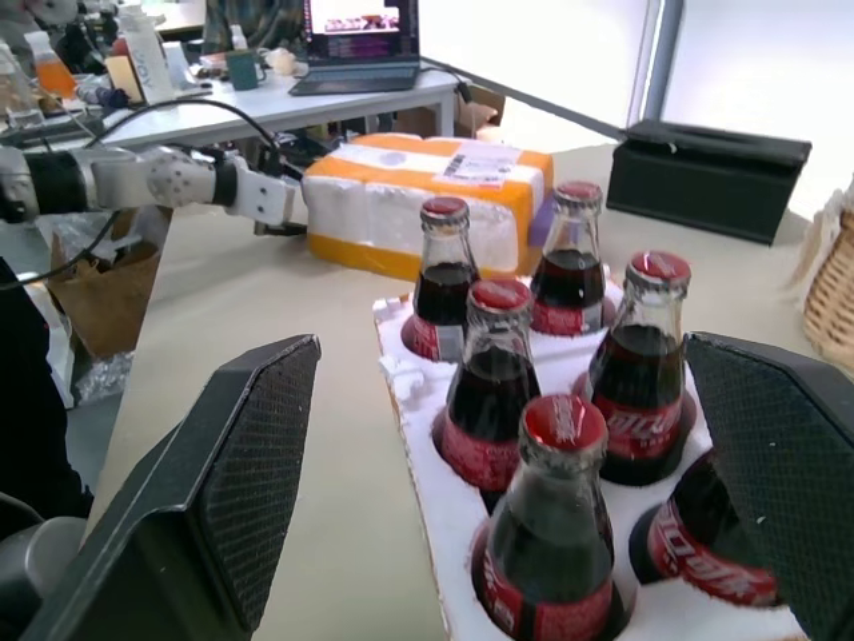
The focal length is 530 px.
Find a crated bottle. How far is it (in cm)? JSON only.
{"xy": [567, 286], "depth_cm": 33.3}
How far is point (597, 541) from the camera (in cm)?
18.1
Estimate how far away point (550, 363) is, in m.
0.324
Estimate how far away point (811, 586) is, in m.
0.067
